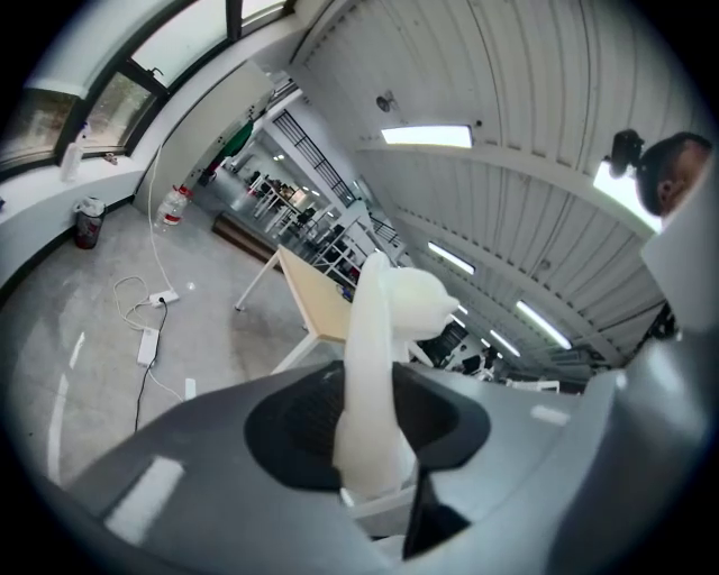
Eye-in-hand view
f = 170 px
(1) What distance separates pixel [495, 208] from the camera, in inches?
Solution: ~66.5 in.
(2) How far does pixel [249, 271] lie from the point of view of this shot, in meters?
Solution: ~2.010 m.
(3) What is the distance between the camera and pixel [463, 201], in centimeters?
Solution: ~208.3 cm.
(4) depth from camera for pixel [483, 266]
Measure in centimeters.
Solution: ~294.2 cm.
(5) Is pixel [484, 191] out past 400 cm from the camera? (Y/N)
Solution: N.
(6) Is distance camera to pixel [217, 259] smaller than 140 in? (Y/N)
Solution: Y.
